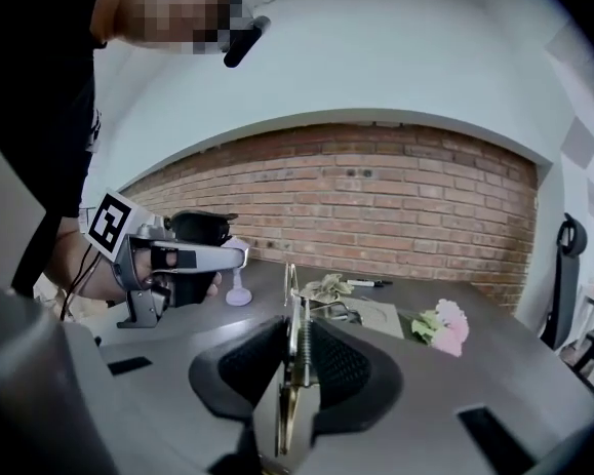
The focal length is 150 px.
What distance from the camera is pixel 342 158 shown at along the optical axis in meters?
0.635

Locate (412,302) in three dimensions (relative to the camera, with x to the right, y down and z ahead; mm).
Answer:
(370, 205, 405)

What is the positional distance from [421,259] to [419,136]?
53.8 centimetres

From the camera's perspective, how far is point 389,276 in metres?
0.620

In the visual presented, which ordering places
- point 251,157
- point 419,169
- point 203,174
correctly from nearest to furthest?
point 419,169
point 251,157
point 203,174

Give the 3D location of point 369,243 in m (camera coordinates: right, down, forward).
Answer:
(0.317, 0.026, 0.638)

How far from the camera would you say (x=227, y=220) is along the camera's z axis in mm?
576

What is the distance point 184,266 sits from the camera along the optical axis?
0.473 feet

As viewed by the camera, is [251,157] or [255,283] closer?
[255,283]

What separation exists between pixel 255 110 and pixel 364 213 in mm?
694

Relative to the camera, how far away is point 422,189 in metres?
0.536

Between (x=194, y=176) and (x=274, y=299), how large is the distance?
1049mm

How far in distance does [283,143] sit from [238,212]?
1.479ft

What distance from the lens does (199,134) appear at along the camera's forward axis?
0.738 m

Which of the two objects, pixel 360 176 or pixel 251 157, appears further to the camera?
pixel 251 157

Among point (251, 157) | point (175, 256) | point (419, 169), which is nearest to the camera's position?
point (175, 256)

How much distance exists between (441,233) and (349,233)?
41.5 cm

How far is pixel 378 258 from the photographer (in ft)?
2.073

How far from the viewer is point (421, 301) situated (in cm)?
40.4

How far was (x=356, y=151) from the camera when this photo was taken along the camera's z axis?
0.609 m

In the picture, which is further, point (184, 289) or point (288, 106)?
point (288, 106)

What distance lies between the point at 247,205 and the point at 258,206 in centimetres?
6.8

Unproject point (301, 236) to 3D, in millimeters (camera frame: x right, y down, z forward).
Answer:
(20, -5, 742)
